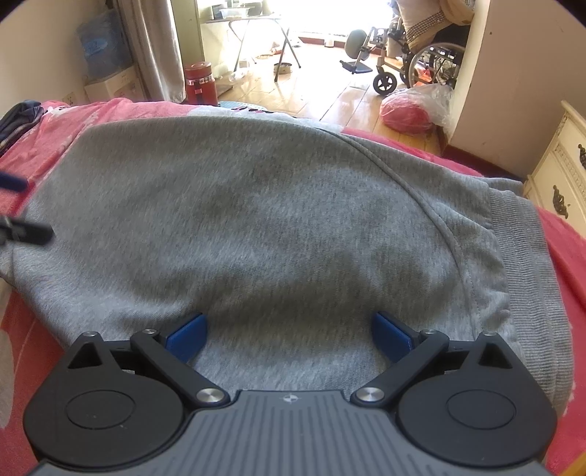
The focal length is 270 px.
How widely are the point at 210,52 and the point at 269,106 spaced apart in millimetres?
703

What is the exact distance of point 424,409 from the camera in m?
0.050

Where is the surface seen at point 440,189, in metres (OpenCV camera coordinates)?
(0.106, -0.046, 0.173)

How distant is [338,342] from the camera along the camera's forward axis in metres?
0.137

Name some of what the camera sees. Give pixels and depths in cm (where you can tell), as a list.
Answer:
- wooden floor (330, 95): 142.9 cm
- red jar (200, 84): 56.7 cm
- pink bedspread (571, 264)
- wheelchair (421, 62)
- pink bag (407, 114): 109.3 cm
- grey sweatshirt (256, 205): 18.2 cm

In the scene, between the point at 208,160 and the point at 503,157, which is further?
the point at 503,157

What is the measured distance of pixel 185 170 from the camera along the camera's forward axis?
202 millimetres

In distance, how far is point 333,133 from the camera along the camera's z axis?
19.9cm

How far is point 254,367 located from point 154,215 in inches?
5.21

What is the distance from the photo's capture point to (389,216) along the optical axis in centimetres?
16.5

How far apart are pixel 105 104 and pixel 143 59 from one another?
113.7 centimetres

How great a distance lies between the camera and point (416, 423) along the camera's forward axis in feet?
0.151

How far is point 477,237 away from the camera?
14.5 cm

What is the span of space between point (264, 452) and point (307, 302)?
4.11 inches

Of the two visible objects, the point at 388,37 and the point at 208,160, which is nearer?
the point at 208,160

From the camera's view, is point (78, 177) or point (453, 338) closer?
point (453, 338)

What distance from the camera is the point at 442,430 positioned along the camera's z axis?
42mm

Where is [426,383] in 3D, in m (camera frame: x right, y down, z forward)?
(0.035, 0.033, 0.059)
